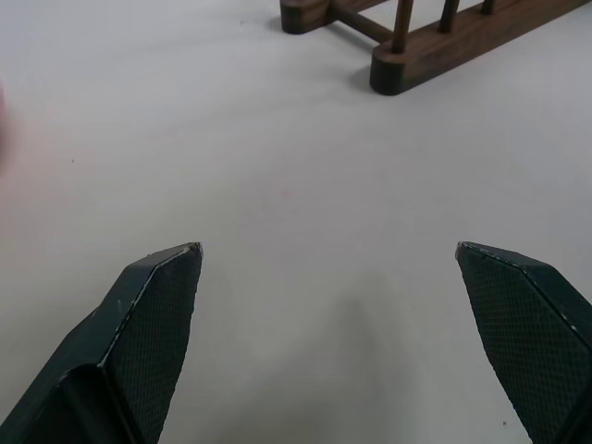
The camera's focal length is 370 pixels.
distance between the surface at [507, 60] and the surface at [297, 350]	21.3 centimetres.
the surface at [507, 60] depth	21.6 centimetres.
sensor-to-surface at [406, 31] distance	18.9 centimetres.
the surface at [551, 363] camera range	6.5 centimetres.
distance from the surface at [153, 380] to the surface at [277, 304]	5.8 centimetres.
